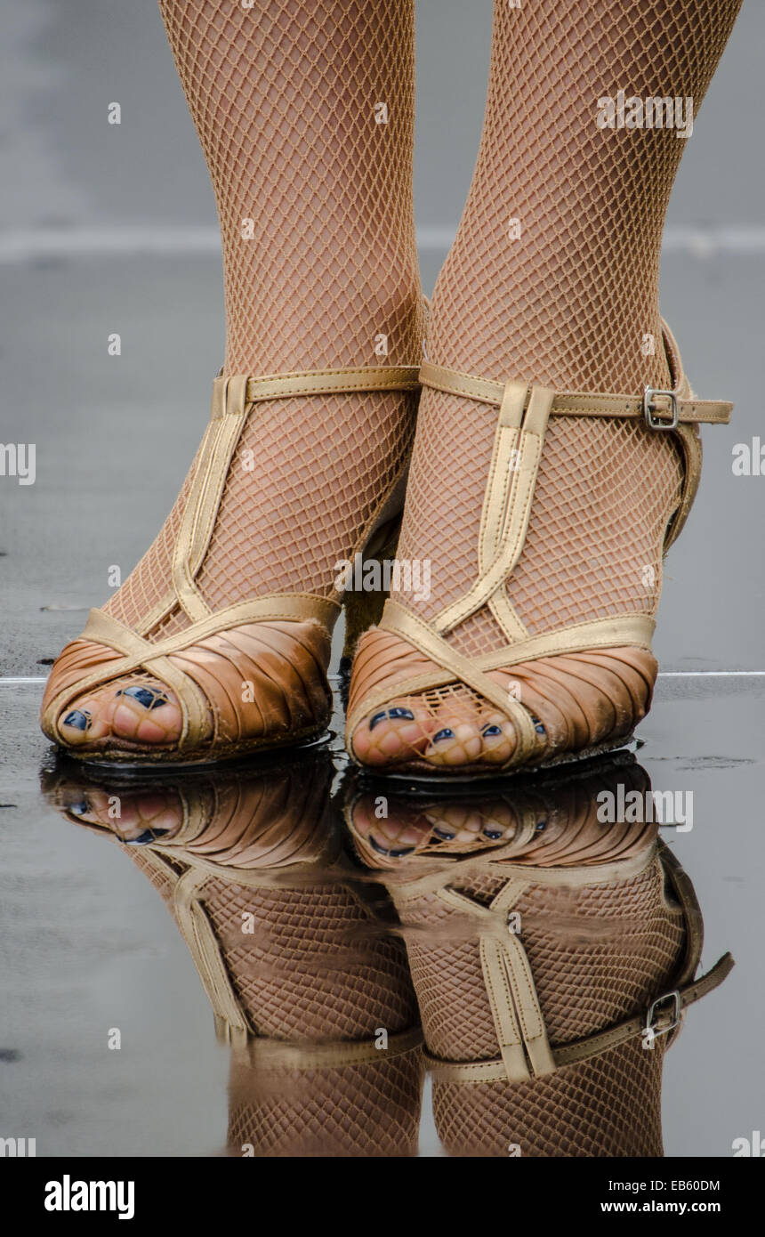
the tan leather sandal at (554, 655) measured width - 0.088 meters.
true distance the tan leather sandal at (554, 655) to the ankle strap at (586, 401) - 0.089 meters.
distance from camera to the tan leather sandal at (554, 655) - 0.721 meters.
